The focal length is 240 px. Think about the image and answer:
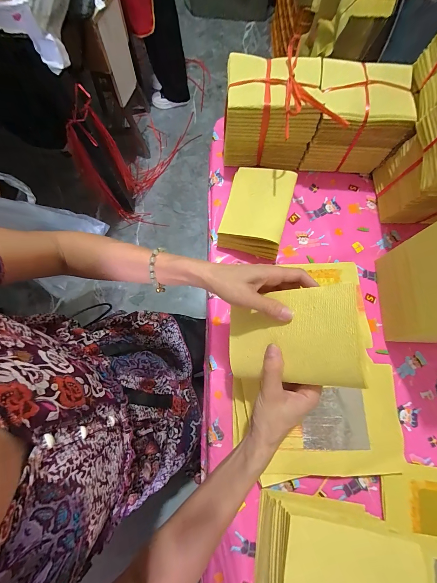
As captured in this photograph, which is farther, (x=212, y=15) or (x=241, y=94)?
(x=212, y=15)

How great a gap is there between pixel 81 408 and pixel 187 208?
1.233 metres

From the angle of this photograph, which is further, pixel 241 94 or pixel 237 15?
pixel 237 15

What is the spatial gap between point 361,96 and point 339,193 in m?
0.165

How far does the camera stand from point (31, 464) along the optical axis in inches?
7.64

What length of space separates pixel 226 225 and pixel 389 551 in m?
0.485

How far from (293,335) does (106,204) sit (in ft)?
4.119

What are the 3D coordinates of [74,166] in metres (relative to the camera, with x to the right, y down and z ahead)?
(-0.648, -0.562, 1.097)

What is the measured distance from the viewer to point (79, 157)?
3.465 feet

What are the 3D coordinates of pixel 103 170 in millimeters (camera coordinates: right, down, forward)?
(-517, -543, 1093)

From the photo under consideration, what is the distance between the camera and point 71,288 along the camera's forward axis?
35.31 inches

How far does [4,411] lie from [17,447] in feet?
0.096

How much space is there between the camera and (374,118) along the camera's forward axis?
420mm

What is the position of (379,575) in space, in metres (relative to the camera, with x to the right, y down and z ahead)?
(0.173, 0.305, 0.262)

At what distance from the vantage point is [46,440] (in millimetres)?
211

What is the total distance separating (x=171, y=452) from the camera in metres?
0.486

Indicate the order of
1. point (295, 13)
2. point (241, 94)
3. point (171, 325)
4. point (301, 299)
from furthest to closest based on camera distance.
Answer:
point (295, 13) → point (171, 325) → point (241, 94) → point (301, 299)

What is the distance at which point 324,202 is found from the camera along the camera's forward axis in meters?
0.521

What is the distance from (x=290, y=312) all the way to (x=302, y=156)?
38.4cm

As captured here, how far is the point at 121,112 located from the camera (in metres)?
1.524

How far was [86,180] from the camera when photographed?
115.3 centimetres

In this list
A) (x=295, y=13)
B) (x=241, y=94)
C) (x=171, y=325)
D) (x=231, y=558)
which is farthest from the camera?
(x=295, y=13)

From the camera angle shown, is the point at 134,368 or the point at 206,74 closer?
the point at 134,368
